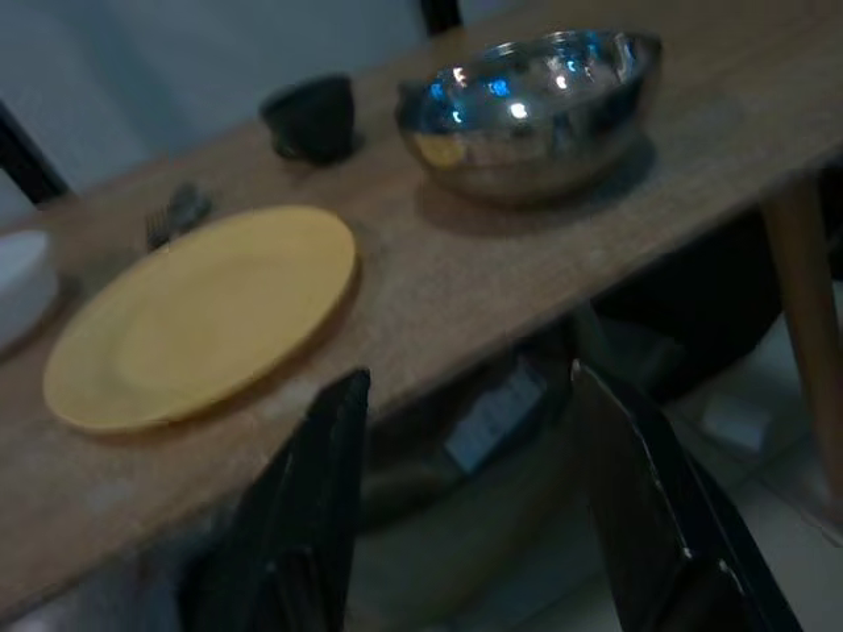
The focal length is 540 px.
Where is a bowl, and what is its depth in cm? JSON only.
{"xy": [557, 137], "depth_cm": 29.2}
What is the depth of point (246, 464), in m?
0.25
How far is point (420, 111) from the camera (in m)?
0.37
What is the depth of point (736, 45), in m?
0.46
